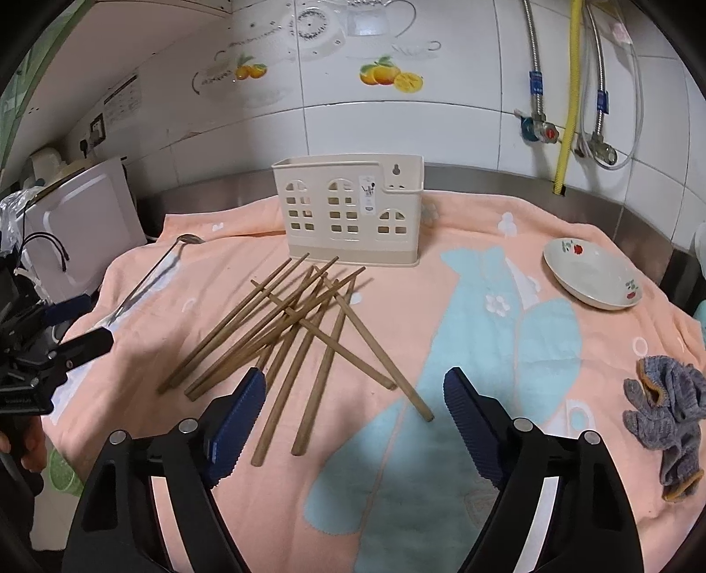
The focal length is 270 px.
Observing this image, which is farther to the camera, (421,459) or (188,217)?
(188,217)

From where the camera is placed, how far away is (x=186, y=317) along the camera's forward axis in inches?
11.96

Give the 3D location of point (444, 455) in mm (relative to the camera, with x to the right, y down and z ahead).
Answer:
(67, 114, 167)

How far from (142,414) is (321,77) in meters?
0.524

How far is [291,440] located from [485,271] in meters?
0.317

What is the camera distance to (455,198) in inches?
15.61

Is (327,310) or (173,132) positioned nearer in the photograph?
(327,310)

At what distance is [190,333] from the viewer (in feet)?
0.923

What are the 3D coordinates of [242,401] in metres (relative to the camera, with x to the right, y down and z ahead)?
(-0.038, 0.035, 0.084)

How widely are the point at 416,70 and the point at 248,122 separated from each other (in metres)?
0.308

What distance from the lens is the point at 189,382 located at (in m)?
0.228

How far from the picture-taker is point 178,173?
0.474 meters

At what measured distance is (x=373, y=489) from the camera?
0.153m

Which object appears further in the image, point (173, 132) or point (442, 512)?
point (173, 132)

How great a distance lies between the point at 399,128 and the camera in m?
0.372

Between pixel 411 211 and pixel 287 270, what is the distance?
182mm

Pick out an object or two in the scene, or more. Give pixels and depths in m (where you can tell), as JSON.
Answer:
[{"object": "cream utensil holder", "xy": [348, 212], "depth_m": 0.328}, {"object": "grey rag", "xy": [666, 410]}, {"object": "chopsticks", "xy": [291, 325], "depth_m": 0.288}, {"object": "small dish", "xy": [591, 277]}]

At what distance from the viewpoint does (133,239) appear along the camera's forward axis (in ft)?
1.540
